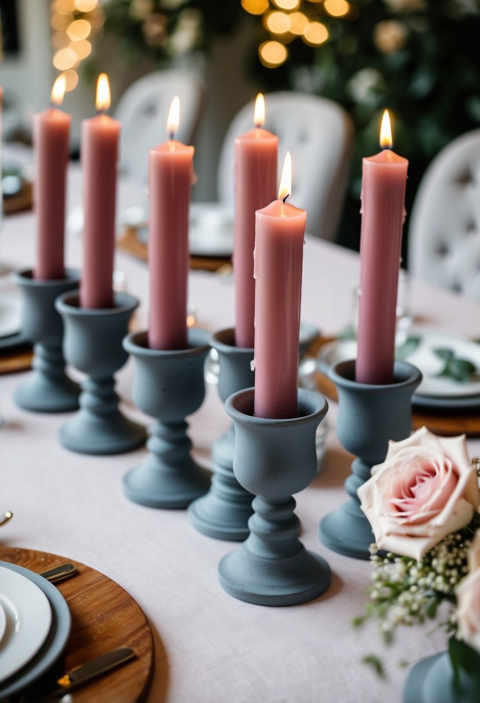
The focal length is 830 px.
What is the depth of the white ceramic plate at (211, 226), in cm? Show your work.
Endpoints: (211, 202), (211, 256)
Real size ≈ 11.2 cm
Size in pixels = 256 - 202 = 54 px
Distance from the camera = focal length · real size / size in pixels = 830 · 11.2 / 54 = 172.1 cm
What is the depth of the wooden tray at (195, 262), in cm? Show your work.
Endpoints: (122, 231), (232, 266)
Real size ≈ 22.5 cm
Size in pixels = √((232 - 122)² + (266 - 231)²) = 115 px
Distance from the camera = focal length · real size / size in pixels = 830 · 22.5 / 115 = 162.4 cm
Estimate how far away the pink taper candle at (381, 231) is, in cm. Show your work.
Endpoints: (388, 111), (374, 384)
Real size ≈ 23.2 cm
Size in pixels = √((388 - 374)² + (384 - 111)²) = 273 px
Distance from the camera = focal length · real size / size in pixels = 830 · 23.2 / 273 = 70.5 cm
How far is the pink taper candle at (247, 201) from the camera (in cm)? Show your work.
Endpoints: (258, 94), (249, 347)
Real size ≈ 23.4 cm
Size in pixels = √((258 - 249)² + (347 - 94)²) = 253 px
Distance from the camera = focal length · real size / size in pixels = 830 · 23.4 / 253 = 76.8 cm
